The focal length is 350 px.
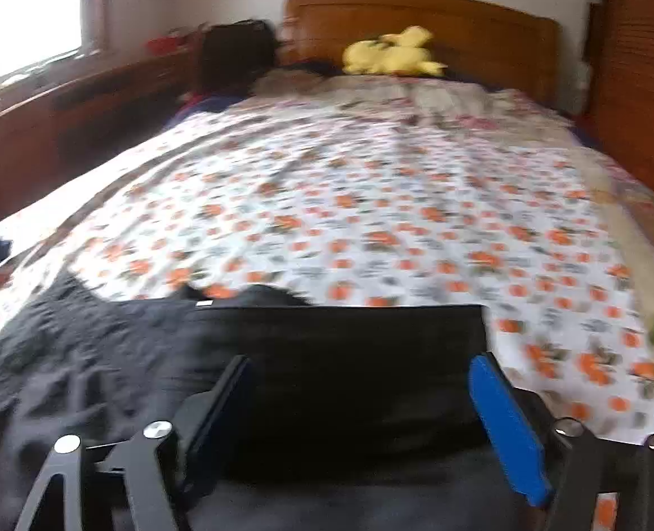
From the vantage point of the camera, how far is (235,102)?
1.218 meters

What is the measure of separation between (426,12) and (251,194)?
5.029 feet

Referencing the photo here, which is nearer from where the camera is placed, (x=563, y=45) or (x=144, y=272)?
(x=144, y=272)

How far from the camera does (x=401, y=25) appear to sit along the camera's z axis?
1.422 metres

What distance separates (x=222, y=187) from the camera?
596 millimetres

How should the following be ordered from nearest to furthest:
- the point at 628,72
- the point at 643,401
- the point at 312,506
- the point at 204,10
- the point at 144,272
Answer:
the point at 312,506 < the point at 643,401 < the point at 144,272 < the point at 628,72 < the point at 204,10

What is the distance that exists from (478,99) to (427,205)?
1.008 meters

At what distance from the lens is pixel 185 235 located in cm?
47.9

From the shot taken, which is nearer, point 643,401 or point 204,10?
point 643,401

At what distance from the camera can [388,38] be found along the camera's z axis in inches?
55.65

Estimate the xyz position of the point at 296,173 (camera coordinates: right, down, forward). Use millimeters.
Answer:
(-60, -173, 640)

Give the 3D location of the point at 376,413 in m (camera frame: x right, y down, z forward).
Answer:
(0.029, 0.092, 0.200)

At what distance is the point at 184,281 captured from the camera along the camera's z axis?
398 mm

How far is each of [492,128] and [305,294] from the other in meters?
0.939

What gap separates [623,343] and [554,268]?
0.483ft

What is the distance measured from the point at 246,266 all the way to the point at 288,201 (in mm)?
171

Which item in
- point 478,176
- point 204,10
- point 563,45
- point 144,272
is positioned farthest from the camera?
point 204,10

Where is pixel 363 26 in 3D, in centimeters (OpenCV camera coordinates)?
(15.4, -124.5, 148.0)

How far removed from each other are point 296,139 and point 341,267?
0.517m

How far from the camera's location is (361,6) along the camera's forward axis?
1.439m

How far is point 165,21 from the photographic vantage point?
168.9 centimetres

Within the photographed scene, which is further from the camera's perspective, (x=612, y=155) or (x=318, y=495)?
(x=612, y=155)

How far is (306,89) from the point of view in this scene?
1371 mm
